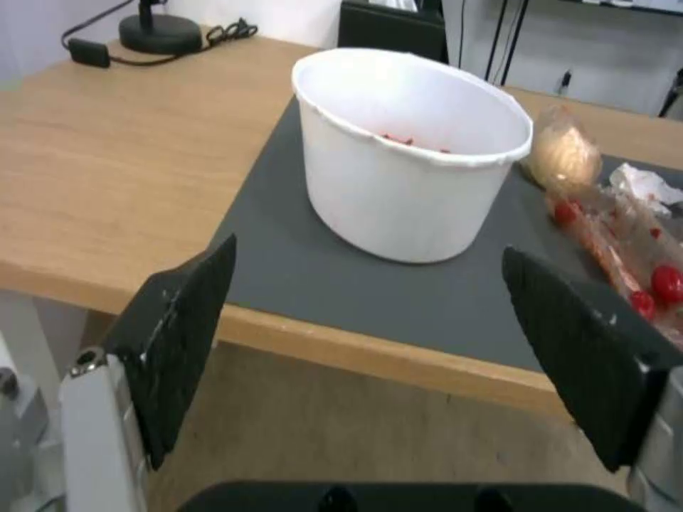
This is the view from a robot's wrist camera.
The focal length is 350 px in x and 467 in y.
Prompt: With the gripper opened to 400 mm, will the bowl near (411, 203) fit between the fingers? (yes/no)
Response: yes

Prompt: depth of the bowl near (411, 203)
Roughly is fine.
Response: 28 cm

